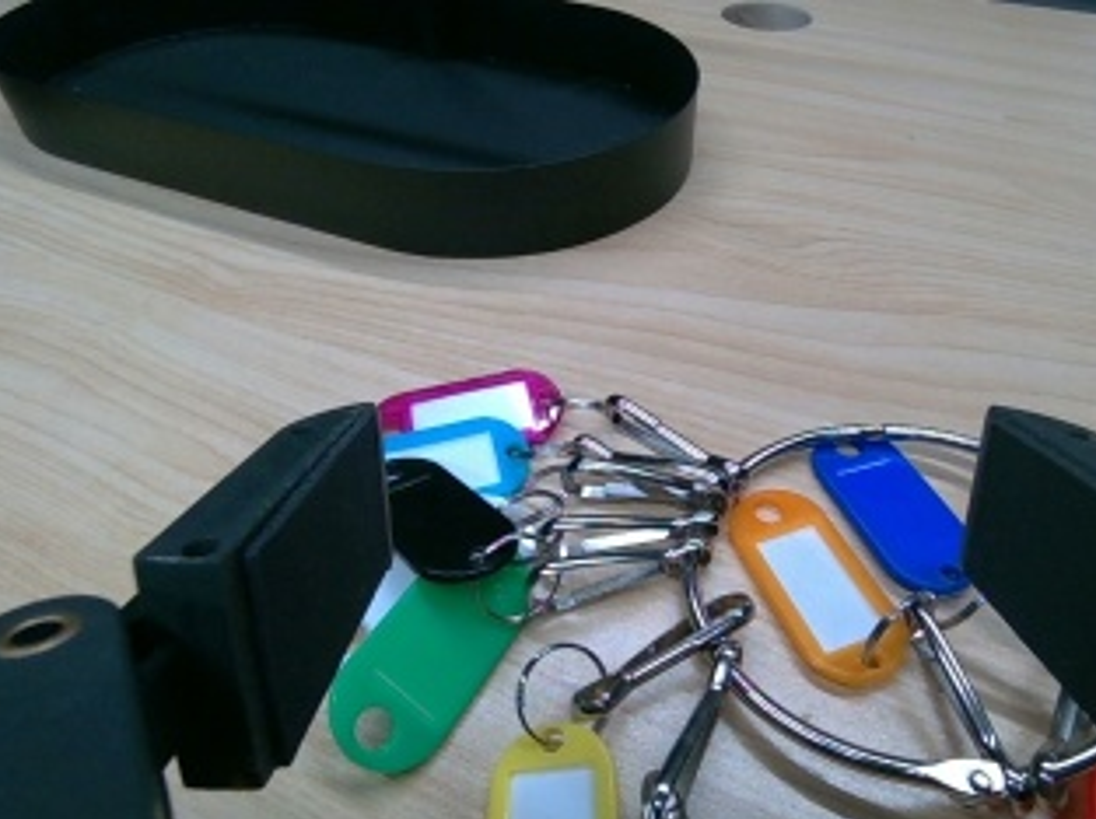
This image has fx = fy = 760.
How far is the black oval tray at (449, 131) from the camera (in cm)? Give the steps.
True size ≈ 24.8 cm
Edge pixels: (22, 127), (691, 127)
Apparent size = 691 - 22 = 669 px
Depth = focal length * true size / apparent size = 760 * 24.8 / 669 = 28.2 cm
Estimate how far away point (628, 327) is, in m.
0.22
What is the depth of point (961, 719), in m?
0.14
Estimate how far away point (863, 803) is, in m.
0.13
